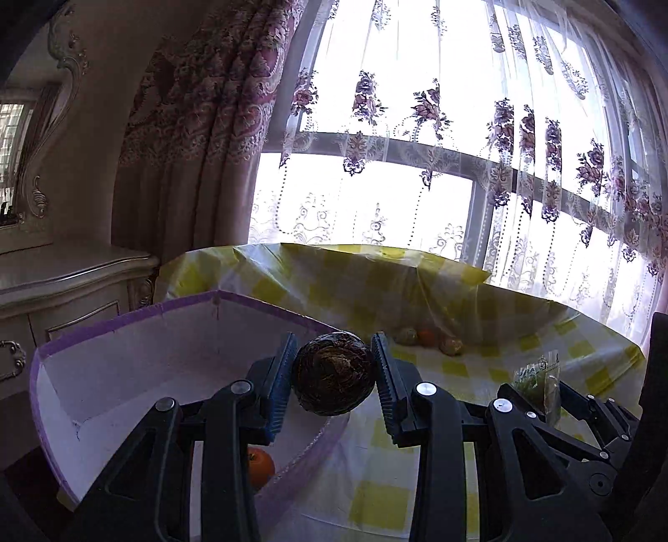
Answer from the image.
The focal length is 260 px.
In camera coordinates, the surface at [504, 208] has a depth of 0.57 m.
The distance between the lens and the purple box near [125, 367] is 0.23 m.
Comparing the dark brown round fruit near [334, 377] with the orange fruit near [260, 466], the nearer to the camera is the dark brown round fruit.
Of the surface at [183, 288] and the surface at [360, 207], the one farther from the camera is the surface at [360, 207].
Judging by eye, the surface at [421, 437] is 0.06 m from the camera.
Relative to the camera, the surface at [519, 168] sits at a depth of 0.54 m.
The camera is separated from the surface at [356, 98] by 0.61 m.
